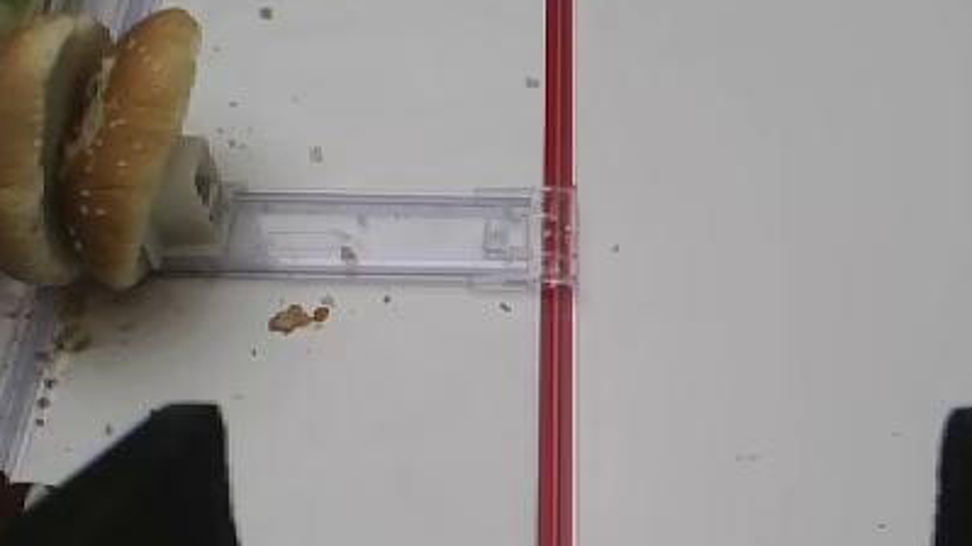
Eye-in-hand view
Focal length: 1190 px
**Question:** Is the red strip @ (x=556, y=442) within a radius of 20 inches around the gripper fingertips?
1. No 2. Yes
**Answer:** 2.

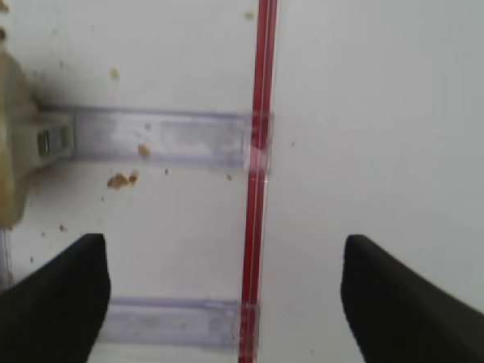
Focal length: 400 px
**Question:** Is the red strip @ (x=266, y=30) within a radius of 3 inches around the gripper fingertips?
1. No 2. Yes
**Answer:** 1.

